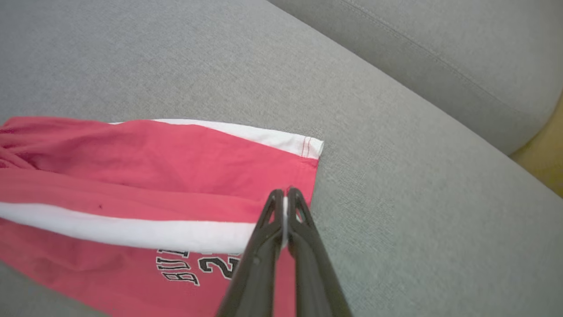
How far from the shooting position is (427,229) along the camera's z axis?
0.684ft

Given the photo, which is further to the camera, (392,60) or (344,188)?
(392,60)

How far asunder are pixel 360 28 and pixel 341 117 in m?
0.223

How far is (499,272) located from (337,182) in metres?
0.173

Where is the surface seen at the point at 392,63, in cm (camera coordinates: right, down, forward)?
(18.6, -18.9, 36.0)

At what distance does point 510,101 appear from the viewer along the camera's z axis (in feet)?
1.010

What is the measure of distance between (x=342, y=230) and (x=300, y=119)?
132 millimetres

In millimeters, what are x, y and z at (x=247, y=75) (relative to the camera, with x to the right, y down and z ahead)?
(-41, -120, 257)

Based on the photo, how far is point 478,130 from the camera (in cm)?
34.1

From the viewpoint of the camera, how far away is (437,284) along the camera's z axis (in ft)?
0.626

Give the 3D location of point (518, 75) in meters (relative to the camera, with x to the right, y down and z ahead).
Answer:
(0.358, -0.153, 0.307)

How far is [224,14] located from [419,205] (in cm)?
30.3

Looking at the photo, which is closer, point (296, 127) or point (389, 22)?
point (296, 127)

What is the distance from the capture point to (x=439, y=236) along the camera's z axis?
206mm

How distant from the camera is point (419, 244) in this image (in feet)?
0.667

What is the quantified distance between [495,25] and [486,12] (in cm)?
2.8

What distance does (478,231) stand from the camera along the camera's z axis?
0.209m

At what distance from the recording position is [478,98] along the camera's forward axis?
321mm

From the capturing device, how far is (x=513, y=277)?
0.194 metres

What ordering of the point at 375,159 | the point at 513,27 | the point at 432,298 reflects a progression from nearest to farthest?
1. the point at 432,298
2. the point at 375,159
3. the point at 513,27

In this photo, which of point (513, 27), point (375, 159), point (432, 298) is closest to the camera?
point (432, 298)

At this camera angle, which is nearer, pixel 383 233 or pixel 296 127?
pixel 383 233

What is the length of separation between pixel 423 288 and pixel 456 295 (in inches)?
1.20
